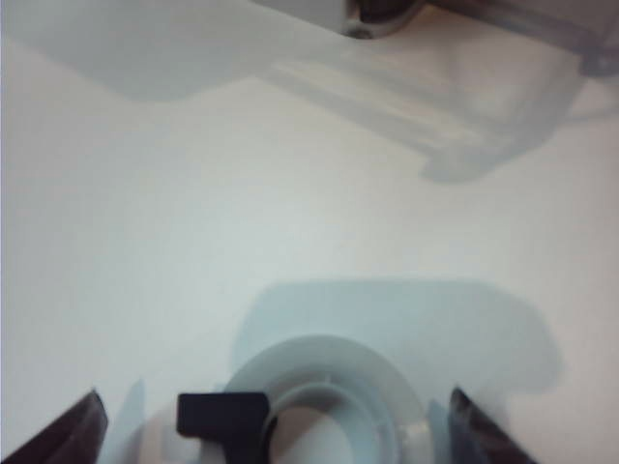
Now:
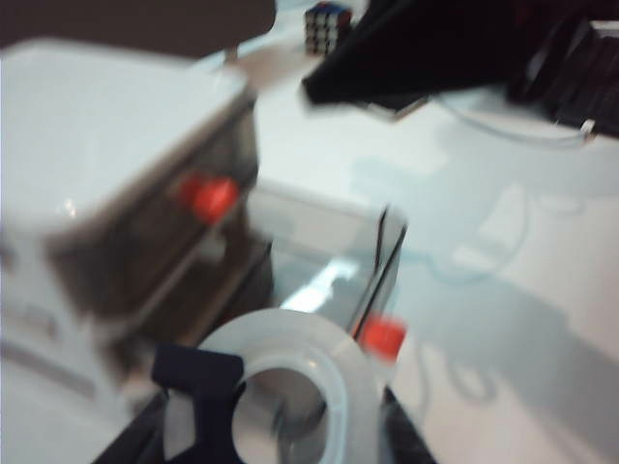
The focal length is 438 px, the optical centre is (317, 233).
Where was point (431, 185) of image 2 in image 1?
out of view
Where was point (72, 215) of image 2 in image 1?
out of view
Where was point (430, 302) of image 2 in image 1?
out of view
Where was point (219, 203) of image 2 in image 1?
out of view
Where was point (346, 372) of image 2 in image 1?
moved
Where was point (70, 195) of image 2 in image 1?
out of view
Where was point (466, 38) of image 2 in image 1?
out of view
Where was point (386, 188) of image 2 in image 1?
out of view
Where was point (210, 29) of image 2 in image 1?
out of view
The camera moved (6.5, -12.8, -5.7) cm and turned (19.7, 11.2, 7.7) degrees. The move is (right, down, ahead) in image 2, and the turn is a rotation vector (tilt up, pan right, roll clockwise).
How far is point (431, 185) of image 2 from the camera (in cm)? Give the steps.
In image 1: out of view, so can't triangulate
Depth by eye ≈ 42.9 cm
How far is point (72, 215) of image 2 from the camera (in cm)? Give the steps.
In image 1: out of view, so can't triangulate
Depth by eye ≈ 15.5 cm
